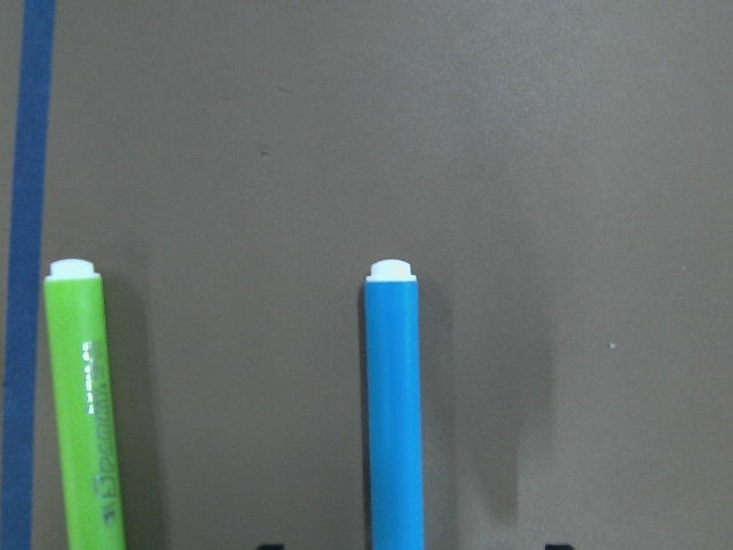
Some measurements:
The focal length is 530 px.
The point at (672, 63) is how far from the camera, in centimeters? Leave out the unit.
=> 16.8
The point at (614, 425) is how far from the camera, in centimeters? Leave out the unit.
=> 16.7
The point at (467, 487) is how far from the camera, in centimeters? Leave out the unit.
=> 16.6
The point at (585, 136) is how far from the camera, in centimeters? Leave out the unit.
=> 16.8
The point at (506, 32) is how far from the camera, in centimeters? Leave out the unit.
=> 16.8
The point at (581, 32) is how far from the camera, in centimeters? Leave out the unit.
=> 16.8
